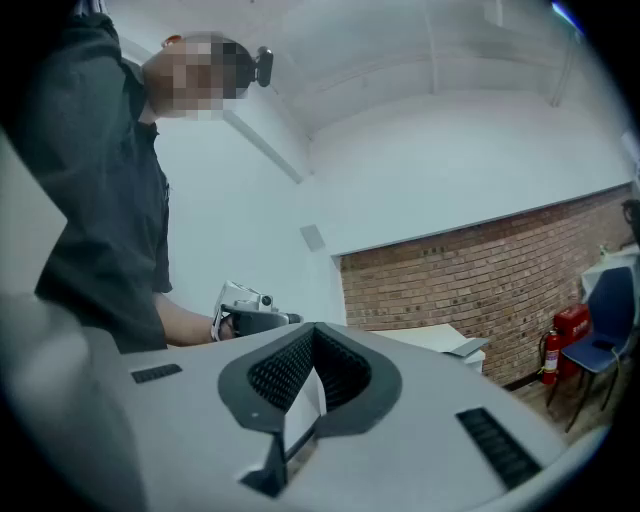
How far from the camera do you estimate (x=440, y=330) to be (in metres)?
0.772

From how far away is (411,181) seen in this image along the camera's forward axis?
1.088m

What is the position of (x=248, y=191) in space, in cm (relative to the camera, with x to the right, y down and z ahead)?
(-39.7, -34.2, 79.6)

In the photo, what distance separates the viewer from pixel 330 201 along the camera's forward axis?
1422mm

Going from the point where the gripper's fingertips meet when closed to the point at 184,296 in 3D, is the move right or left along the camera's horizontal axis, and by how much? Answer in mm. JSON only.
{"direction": "left", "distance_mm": 445}

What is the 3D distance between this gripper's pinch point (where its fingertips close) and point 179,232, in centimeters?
59.7

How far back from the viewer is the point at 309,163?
1.626 metres

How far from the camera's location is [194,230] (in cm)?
48.7

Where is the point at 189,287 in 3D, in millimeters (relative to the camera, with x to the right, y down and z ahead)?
(-446, 128, 428)

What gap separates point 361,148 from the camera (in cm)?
139.9

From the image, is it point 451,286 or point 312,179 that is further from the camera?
point 312,179

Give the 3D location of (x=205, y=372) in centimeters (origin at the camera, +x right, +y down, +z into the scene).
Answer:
(-4.3, 4.6, 4.0)

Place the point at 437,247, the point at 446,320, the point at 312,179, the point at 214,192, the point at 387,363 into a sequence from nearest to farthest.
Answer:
the point at 387,363, the point at 214,192, the point at 446,320, the point at 437,247, the point at 312,179

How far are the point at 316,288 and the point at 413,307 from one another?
0.780 metres

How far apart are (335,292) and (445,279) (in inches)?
34.84

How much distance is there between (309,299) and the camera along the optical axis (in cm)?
105.2

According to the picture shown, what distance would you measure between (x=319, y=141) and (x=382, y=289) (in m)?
1.910

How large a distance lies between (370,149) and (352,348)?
5.783ft

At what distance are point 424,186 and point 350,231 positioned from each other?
73.0 centimetres

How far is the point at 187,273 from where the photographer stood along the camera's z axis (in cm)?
43.2

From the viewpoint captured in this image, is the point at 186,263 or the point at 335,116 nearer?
the point at 186,263

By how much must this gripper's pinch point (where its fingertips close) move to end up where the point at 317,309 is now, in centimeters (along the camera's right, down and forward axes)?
(0.7, 37.7, 95.7)

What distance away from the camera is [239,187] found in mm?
742

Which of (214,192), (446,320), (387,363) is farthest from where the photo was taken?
(446,320)

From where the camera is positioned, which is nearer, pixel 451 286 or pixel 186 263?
pixel 186 263

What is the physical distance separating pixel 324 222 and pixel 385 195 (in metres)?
0.592

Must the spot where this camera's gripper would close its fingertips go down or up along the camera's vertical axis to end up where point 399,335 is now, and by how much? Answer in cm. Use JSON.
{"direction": "down", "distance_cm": 53.4}
